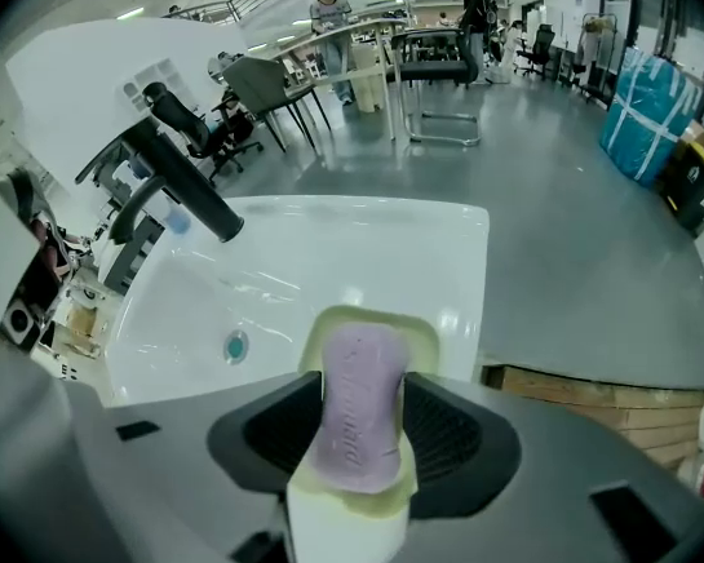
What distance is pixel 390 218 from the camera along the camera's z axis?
0.175 metres

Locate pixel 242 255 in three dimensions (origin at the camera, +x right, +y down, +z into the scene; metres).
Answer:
(-0.137, -0.033, 0.224)

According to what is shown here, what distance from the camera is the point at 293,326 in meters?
0.168

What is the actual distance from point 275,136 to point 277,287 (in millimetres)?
1816

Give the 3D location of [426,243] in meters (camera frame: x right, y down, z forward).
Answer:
(0.063, -0.032, 0.156)

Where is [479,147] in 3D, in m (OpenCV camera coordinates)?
(0.794, -0.838, 0.932)

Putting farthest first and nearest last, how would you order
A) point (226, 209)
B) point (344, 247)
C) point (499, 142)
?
1. point (499, 142)
2. point (226, 209)
3. point (344, 247)

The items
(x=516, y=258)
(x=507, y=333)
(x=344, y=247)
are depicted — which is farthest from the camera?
(x=516, y=258)

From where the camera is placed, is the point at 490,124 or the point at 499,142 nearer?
the point at 499,142

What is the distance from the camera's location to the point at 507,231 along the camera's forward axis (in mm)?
670

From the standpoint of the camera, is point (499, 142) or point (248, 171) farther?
point (248, 171)

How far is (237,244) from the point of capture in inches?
9.26

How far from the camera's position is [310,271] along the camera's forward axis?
7.20 inches

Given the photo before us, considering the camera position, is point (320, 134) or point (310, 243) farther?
point (320, 134)

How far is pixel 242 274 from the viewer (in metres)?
0.213

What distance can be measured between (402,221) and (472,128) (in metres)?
1.581

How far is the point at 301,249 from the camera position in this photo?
0.640 ft

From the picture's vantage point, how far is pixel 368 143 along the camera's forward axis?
1.210 m

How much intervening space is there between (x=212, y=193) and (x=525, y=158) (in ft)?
4.940

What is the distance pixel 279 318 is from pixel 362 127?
5.908 feet

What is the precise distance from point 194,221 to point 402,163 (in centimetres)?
109.5

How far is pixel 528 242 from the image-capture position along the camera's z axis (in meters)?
0.623

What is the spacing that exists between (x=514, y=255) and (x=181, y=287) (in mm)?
986
